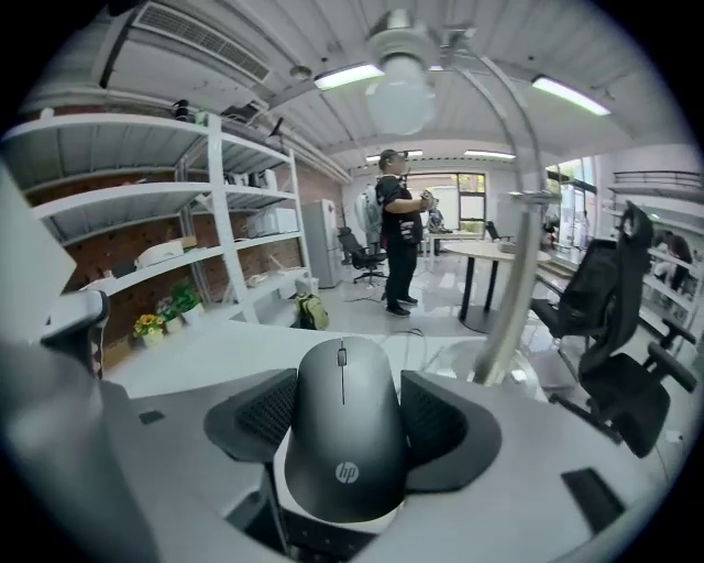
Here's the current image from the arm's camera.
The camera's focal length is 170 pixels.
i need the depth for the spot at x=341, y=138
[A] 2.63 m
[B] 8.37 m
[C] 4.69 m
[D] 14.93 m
A
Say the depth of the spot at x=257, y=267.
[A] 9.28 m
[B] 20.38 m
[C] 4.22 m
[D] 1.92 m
D
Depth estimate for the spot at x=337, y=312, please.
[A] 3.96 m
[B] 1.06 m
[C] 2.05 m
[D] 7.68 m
C
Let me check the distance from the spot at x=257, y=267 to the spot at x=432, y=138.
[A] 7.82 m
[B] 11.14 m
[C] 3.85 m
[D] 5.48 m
C
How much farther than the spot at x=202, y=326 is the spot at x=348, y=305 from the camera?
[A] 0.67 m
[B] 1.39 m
B
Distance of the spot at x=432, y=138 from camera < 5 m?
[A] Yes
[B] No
A
